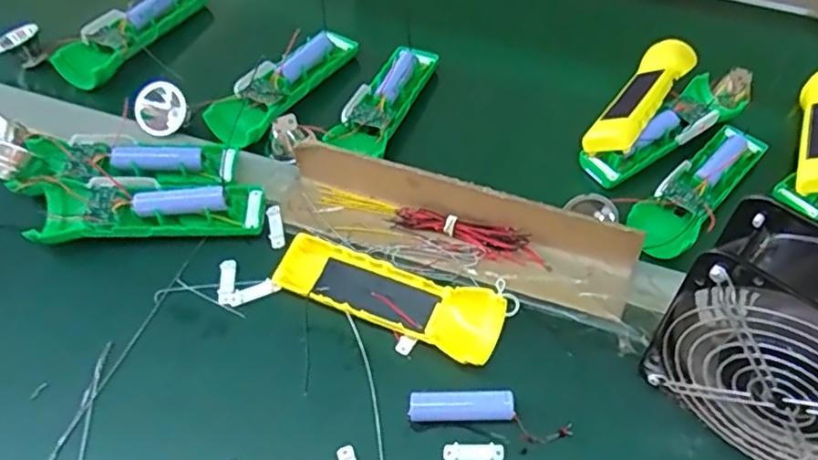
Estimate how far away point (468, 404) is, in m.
0.405
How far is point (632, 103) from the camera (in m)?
0.561
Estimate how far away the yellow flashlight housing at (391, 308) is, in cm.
44.9
